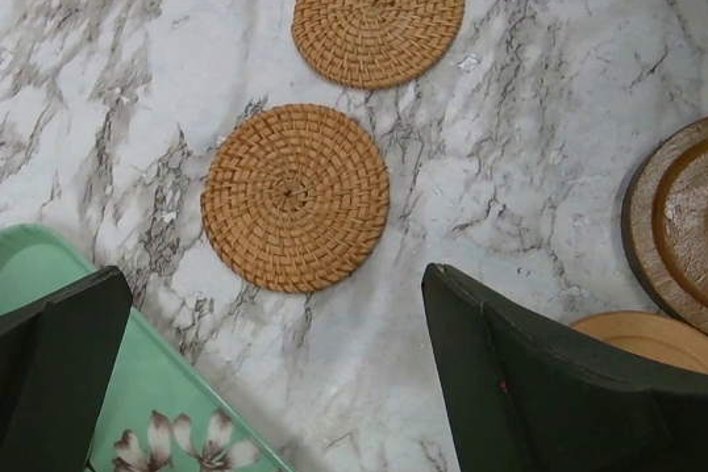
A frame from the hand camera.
> Lateral offset, tool tip to the woven coaster at (296, 192) (cm)?
0.7 cm right
> In 3D, how far are the fingertips from the mint-green floral tray at (173, 450)?
A. 18.1 cm
B. 26.9 cm
A. 18.1 cm
> How close are the fingertips to the ringed dark brown coaster at (670, 199), distance-wise?
A. 9.9 cm
B. 20.0 cm
B. 20.0 cm
